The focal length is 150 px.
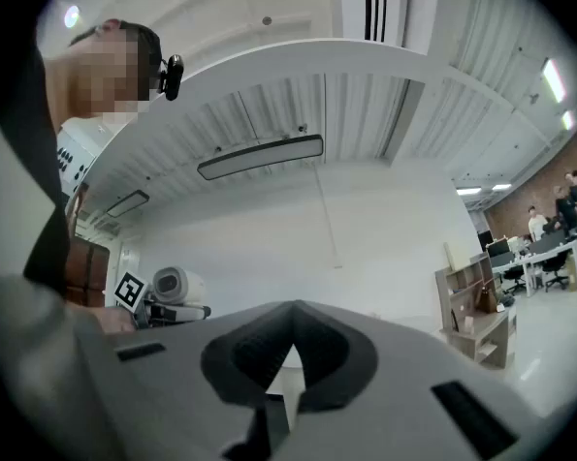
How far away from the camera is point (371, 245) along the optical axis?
1339 millimetres

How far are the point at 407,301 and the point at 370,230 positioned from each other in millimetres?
804

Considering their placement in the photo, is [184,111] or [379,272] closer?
[184,111]

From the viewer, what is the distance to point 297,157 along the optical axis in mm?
1248

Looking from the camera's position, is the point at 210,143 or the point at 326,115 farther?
the point at 210,143

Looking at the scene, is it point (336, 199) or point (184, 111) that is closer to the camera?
point (184, 111)

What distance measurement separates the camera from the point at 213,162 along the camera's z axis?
1.195 metres

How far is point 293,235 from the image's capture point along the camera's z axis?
4.971 feet

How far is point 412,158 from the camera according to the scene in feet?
5.411

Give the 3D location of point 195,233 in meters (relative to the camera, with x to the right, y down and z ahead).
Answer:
(-1.228, 0.047, 1.750)

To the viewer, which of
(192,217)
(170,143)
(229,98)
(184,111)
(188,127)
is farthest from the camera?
(192,217)

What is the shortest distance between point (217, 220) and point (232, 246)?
447mm

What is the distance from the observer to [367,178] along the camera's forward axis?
1.629 meters

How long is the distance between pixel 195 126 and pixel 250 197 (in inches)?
40.06

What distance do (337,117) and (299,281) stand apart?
1688mm

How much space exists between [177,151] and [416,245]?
286.4 cm

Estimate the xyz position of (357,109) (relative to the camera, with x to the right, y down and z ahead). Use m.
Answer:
(0.691, -1.218, 1.138)

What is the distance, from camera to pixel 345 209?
152.5 centimetres

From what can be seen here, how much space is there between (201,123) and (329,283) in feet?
6.548

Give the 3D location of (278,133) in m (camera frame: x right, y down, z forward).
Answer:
(-0.104, -1.021, 1.363)

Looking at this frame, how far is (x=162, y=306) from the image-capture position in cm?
20.3

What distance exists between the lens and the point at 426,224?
129.6cm

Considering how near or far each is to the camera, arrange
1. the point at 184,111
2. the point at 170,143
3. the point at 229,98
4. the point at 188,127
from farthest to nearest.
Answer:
the point at 170,143 > the point at 188,127 > the point at 229,98 > the point at 184,111
